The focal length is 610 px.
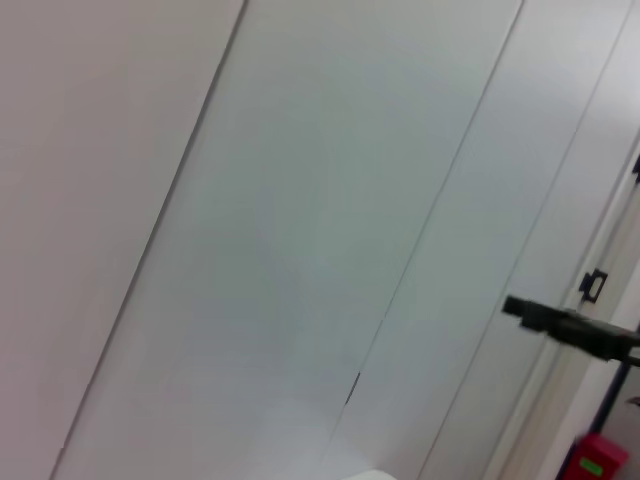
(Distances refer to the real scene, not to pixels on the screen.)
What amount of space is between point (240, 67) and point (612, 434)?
6.070ft

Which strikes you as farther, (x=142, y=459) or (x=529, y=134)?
(x=529, y=134)

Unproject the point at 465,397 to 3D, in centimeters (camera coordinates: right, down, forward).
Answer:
(26.2, 26.8, 105.7)

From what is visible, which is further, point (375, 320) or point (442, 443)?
point (442, 443)

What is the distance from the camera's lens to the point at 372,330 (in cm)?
70.1

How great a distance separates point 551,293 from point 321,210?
88.9cm

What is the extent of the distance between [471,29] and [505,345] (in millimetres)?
671

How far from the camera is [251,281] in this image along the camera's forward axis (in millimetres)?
507

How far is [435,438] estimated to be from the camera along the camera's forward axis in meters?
1.017

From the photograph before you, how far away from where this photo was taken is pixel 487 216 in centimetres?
84.8

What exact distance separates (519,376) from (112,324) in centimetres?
106.7

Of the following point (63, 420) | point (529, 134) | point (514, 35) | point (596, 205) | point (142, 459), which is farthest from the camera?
point (596, 205)

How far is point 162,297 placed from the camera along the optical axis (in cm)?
44.0

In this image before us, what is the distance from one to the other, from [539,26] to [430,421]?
59.6 centimetres

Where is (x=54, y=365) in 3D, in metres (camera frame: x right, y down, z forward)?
(-0.165, 0.079, 0.393)

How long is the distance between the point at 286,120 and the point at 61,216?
18.6 cm

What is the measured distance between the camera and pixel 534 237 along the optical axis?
1.044 m

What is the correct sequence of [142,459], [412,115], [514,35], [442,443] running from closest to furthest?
[142,459]
[412,115]
[514,35]
[442,443]

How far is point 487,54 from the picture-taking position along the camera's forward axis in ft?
2.241

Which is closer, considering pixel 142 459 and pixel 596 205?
pixel 142 459

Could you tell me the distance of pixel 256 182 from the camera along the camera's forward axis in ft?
1.544

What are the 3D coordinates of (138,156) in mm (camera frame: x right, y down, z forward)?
(-110, -54, 386)

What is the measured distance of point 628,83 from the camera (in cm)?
115.4
